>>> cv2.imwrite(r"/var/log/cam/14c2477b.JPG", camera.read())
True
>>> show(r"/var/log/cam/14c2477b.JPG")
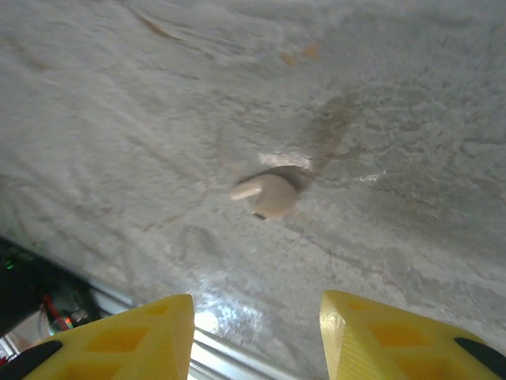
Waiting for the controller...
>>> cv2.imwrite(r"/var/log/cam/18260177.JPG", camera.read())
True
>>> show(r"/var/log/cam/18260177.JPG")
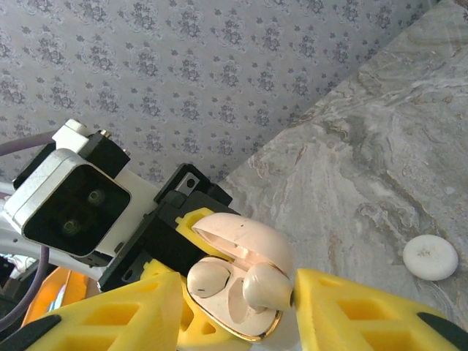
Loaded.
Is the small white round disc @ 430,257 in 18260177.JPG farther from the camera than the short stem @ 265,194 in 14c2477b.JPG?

Yes.

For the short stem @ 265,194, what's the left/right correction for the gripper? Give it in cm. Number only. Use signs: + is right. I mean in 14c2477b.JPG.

0.4

